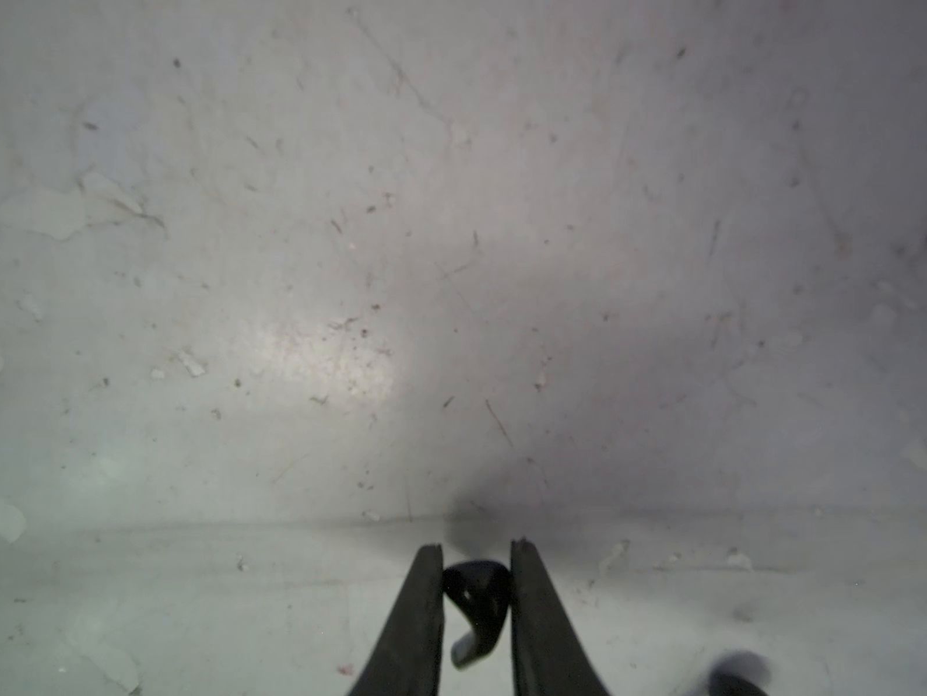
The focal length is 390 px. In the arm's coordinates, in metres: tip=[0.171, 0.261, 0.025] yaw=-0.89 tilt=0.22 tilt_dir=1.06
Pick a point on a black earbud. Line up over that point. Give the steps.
Black earbud: pixel (477, 600)
Where the gripper would land: (468, 562)
Gap right in the picture ≈ 0.003 m
Gap up in the picture ≈ -0.006 m
Picture right, in the arm's axes = (cos(yaw), sin(yaw)) = (cos(-0.89), sin(-0.89)) = (0.629, -0.777)
Picture up, in the arm's axes = (-sin(yaw), cos(yaw)) = (0.777, 0.629)
Move = gap right × picture right + gap up × picture up = 0.003 × (0.629, -0.777) + (-0.006) × (0.777, 0.629) = (-0.003, -0.006) m
Target = tip + move = (0.171, 0.261) + (-0.003, -0.006) = (0.168, 0.255) m
Distance to move = √((-0.003)² + (-0.006)²) = 0.007 m
Lined up before moving (within 0.02 m)? 0.007 < 0.02, so yes
